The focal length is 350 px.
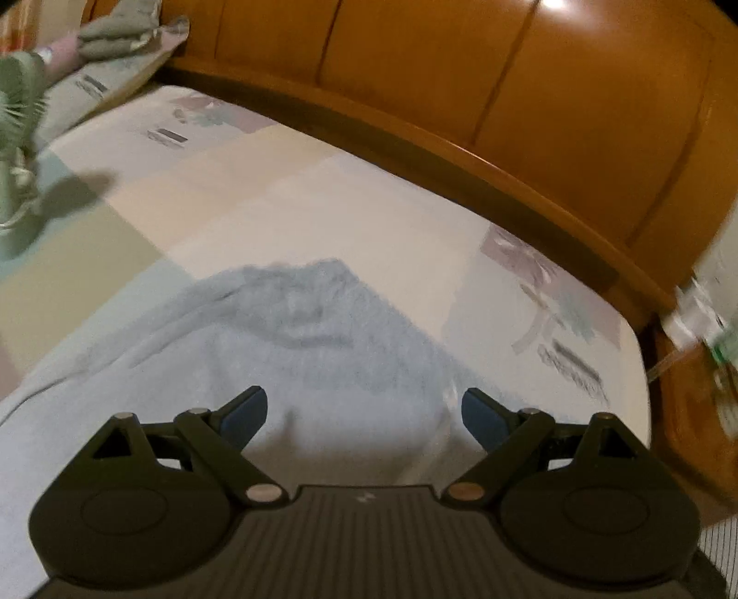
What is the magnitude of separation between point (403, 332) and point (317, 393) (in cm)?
7.3

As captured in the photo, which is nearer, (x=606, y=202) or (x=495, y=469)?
(x=495, y=469)

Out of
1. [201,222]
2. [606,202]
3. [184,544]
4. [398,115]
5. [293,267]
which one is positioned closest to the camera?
[184,544]

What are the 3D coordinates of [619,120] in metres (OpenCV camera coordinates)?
(0.310, -0.234, 0.283)

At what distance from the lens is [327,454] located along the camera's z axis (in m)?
0.194

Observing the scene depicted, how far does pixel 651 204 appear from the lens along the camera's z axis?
1.027 ft

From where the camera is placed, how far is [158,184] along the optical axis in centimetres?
31.6

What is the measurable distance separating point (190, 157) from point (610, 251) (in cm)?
55.2

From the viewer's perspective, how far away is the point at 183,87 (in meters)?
0.518

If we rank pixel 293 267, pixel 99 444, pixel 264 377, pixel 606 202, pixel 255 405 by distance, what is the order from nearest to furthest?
pixel 99 444, pixel 255 405, pixel 264 377, pixel 293 267, pixel 606 202

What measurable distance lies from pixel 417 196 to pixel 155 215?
1.021ft

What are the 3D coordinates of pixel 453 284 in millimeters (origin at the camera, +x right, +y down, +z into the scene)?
(86, -26, 327)

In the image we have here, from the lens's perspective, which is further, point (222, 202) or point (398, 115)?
point (398, 115)

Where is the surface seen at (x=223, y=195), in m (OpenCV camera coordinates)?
(-0.150, -0.123, 0.329)

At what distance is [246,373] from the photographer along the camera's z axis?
21.9 cm

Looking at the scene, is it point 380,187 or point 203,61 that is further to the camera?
point 203,61

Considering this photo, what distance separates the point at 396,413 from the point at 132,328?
19.8cm

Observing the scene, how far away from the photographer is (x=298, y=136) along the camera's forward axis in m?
0.456

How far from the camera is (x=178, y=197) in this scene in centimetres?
31.0

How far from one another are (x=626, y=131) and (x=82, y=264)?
60.1 centimetres

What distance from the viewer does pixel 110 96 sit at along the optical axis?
0.399 m

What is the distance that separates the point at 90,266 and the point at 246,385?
0.615ft

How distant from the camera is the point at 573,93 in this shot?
0.971 ft
